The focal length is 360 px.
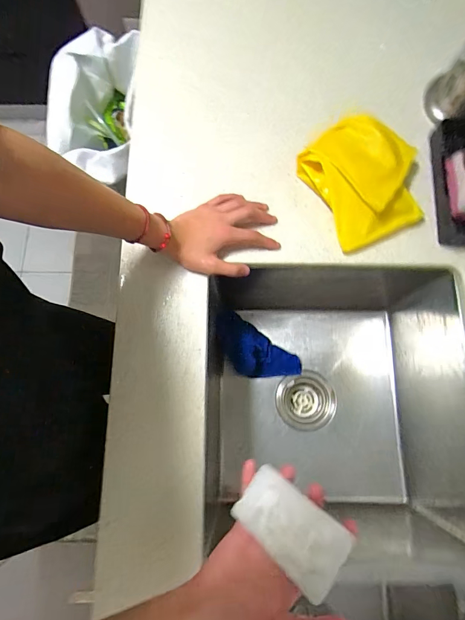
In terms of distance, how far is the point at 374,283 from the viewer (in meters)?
0.590

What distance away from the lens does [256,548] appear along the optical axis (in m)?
0.332

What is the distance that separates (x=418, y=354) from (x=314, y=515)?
0.426 m

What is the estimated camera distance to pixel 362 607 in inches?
25.38

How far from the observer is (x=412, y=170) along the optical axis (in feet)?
1.790

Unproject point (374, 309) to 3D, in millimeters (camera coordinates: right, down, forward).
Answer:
(272, -2, 691)

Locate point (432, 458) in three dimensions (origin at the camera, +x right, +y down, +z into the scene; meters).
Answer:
(0.336, 0.250, 0.606)

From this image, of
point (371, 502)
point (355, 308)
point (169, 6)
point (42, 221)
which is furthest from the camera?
point (169, 6)

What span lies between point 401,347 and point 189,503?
0.455 m

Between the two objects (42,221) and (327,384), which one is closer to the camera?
(42,221)

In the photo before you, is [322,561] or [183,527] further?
[183,527]

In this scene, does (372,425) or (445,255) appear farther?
(372,425)

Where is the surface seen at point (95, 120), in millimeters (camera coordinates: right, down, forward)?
(-262, -362, 689)

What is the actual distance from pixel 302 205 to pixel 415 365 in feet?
1.159

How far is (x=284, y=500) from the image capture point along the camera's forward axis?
32.7cm

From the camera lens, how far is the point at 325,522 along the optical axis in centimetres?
30.6

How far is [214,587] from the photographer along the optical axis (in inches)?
12.05

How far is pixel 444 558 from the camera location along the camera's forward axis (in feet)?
1.547

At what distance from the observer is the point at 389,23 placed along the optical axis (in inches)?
29.13

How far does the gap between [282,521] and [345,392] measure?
39.5 cm

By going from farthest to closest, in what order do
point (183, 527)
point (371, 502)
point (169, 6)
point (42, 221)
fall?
1. point (169, 6)
2. point (371, 502)
3. point (183, 527)
4. point (42, 221)

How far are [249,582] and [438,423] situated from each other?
0.453 meters

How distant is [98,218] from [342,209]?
32.7 cm
